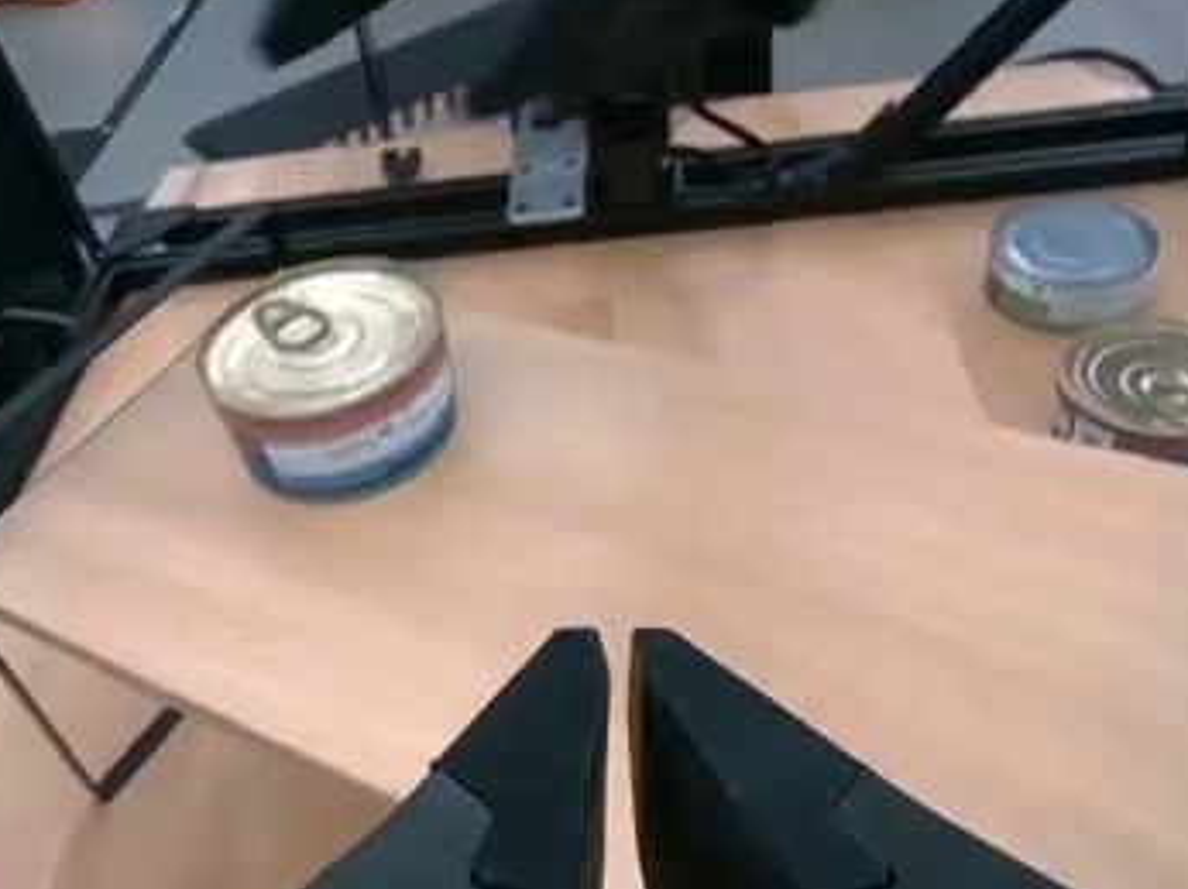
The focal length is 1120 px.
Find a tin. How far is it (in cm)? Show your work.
Location: (327, 365)
Edges: (232, 431), (441, 327)
Apparent size = √((441 - 232)² + (431 - 327)²) = 233 px
Physical size ≈ 7.6 cm
Distance = focal length × physical size / apparent size = 1120 × 7.6 / 233 = 36.5 cm
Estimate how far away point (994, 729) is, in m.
0.281
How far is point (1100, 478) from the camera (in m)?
0.331
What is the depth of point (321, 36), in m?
0.329
